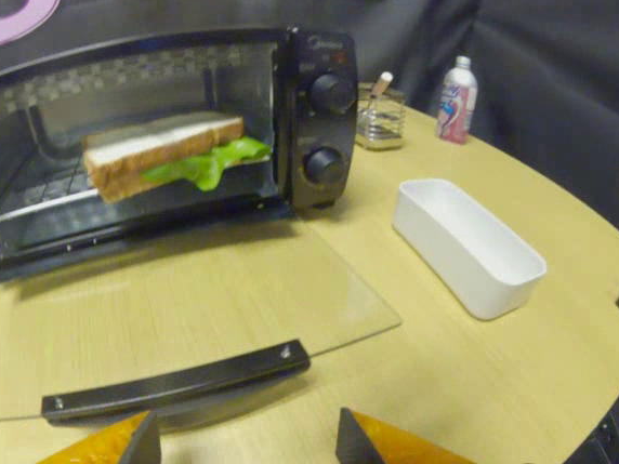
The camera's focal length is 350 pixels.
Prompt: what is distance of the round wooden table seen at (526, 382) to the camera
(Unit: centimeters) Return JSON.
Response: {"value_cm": 20.5}

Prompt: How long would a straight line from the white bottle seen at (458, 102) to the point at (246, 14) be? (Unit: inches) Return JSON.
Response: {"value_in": 18.1}

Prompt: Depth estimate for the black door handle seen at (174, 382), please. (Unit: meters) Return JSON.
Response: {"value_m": 0.144}

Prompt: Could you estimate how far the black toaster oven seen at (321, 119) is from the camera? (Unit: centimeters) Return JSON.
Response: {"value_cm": 27.9}

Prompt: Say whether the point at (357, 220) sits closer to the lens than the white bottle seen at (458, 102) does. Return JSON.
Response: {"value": true}

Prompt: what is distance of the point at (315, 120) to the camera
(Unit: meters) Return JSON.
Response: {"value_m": 0.276}

